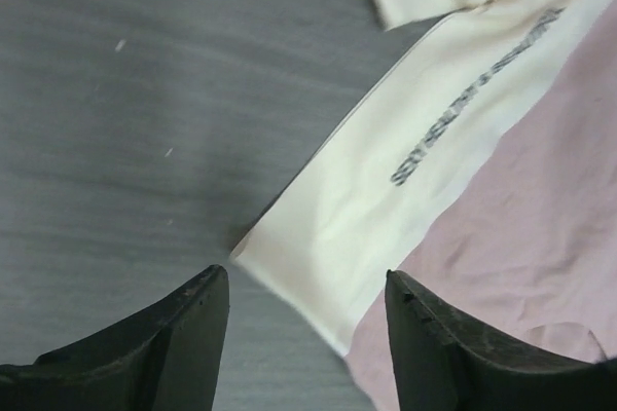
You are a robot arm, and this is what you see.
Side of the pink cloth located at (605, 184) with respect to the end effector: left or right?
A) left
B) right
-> B
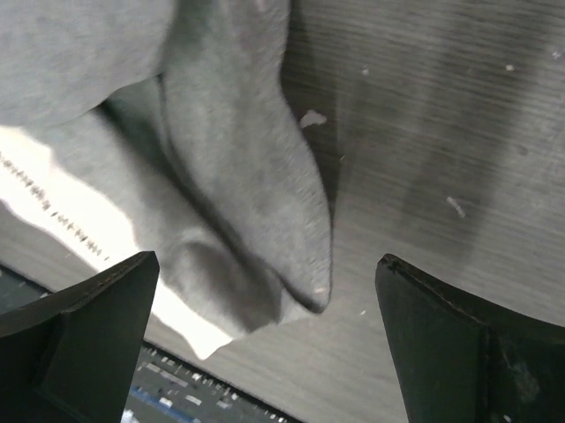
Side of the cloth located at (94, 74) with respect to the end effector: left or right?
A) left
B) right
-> A
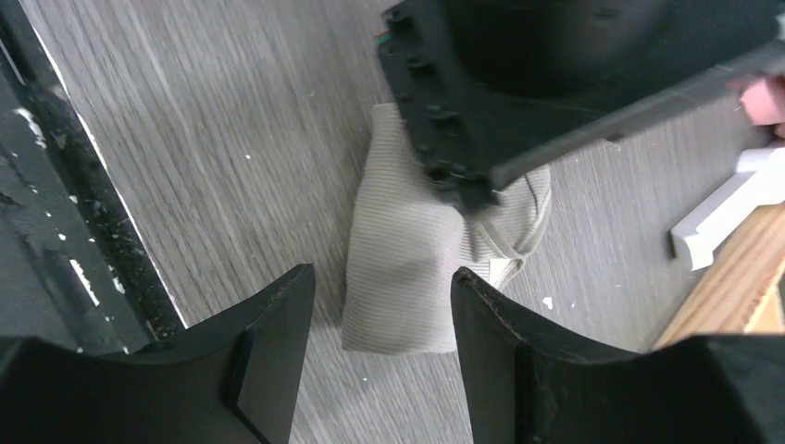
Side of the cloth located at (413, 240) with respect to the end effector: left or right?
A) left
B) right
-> B
